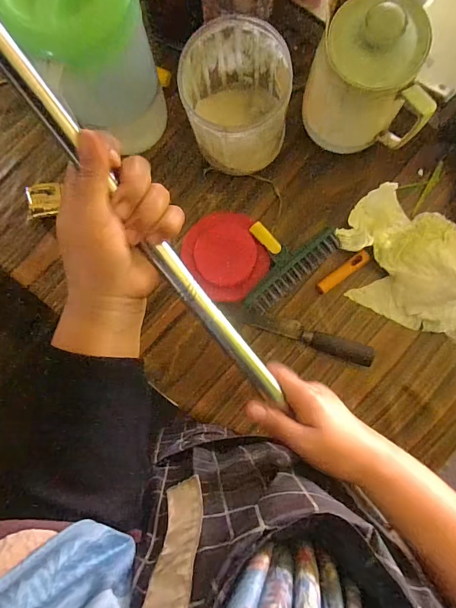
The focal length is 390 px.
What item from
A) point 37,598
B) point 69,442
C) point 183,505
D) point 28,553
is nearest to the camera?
point 37,598

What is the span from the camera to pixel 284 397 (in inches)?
12.72

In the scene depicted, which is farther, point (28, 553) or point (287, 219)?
point (287, 219)

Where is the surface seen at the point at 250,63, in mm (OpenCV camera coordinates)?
(33, -353, 574)

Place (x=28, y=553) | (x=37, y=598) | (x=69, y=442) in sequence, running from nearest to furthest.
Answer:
1. (x=37, y=598)
2. (x=28, y=553)
3. (x=69, y=442)

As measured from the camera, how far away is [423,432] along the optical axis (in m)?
0.61

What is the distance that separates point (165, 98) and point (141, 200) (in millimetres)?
456

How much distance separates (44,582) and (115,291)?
0.17m

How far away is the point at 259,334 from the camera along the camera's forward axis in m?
0.61

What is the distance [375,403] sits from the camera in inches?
24.08

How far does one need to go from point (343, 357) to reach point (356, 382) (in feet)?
0.14

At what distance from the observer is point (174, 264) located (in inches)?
11.22

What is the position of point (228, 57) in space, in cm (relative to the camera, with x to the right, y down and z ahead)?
(0.1, -35.3, 55.9)

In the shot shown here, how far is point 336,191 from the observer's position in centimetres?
63.1

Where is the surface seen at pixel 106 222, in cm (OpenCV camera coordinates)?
(-7.7, -5.2, 24.8)

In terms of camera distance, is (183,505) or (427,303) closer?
(183,505)

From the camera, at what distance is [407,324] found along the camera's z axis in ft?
2.01

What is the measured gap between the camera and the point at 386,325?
616mm

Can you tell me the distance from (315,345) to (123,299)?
0.41m

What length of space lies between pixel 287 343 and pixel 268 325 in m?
0.04

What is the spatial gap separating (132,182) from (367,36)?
34.8 centimetres

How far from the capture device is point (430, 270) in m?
0.57

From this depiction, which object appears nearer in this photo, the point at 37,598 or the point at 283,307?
the point at 37,598
